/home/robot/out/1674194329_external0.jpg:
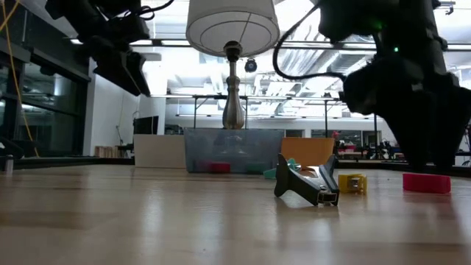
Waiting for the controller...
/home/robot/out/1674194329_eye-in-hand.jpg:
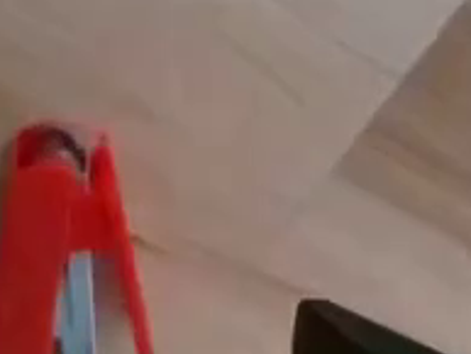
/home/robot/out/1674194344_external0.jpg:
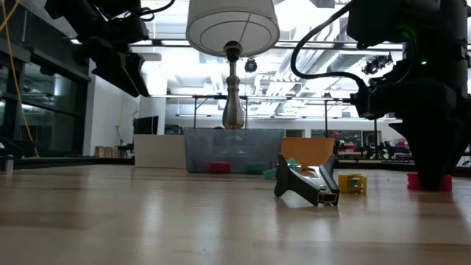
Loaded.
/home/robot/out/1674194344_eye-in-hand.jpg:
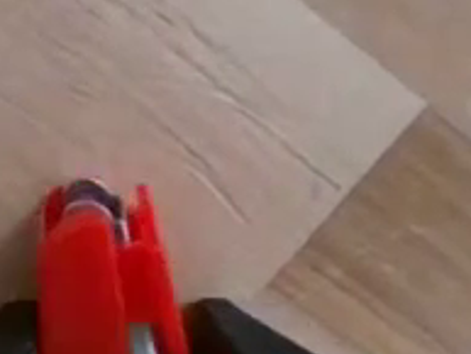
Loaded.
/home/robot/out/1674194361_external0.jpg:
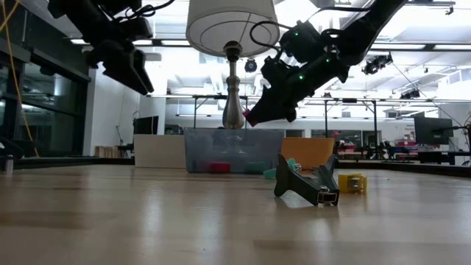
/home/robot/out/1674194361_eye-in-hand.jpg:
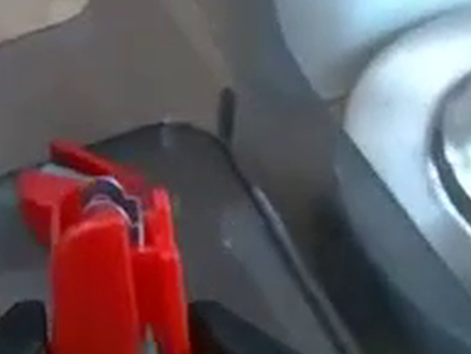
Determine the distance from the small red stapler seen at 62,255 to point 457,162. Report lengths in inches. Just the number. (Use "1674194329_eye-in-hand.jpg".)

2.6

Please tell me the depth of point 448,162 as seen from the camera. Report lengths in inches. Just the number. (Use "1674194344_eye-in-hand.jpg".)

4.4

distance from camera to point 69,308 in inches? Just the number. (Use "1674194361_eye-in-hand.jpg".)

3.7

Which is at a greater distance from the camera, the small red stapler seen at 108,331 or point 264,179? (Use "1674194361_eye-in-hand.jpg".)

point 264,179

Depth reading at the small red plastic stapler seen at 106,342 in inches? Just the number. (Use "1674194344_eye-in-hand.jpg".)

3.4

